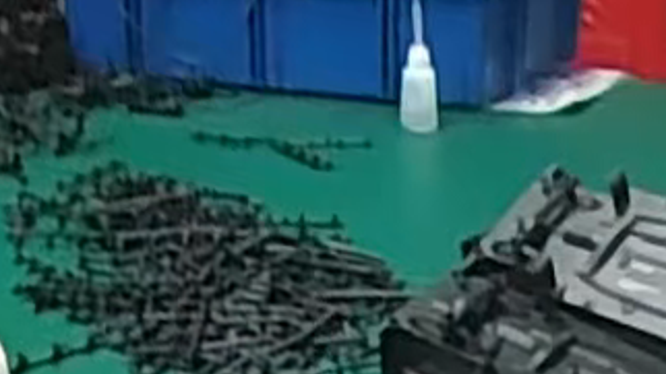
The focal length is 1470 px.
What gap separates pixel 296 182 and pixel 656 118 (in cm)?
32.3

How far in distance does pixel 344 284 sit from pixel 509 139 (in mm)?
456

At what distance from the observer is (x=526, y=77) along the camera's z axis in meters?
1.323

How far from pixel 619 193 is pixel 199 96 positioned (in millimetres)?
664

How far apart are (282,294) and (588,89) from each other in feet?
1.905

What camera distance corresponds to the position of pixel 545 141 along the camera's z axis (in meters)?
1.194

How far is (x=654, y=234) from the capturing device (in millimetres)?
628

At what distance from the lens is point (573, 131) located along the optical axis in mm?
1188

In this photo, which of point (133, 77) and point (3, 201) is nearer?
point (3, 201)

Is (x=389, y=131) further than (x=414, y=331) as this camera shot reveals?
Yes

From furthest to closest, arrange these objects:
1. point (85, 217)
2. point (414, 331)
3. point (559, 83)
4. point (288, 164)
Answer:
1. point (559, 83)
2. point (288, 164)
3. point (85, 217)
4. point (414, 331)

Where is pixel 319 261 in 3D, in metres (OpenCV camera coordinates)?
(-0.007, 0.040, 0.792)

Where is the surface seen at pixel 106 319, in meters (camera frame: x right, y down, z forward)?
(-0.111, 0.065, 0.729)

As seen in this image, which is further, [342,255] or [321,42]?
[321,42]

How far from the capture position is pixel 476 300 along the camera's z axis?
58.8 cm

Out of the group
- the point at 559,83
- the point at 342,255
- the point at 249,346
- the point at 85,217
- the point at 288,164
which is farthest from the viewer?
the point at 559,83

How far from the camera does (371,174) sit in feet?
3.499

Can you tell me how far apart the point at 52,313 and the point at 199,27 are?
1.906 ft

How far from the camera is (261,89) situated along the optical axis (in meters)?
1.299

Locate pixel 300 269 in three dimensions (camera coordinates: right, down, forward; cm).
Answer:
(-1.7, 4.4, 77.7)

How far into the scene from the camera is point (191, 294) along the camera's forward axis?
0.748 meters

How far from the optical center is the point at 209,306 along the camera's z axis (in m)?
0.730

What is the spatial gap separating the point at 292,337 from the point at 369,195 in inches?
14.21
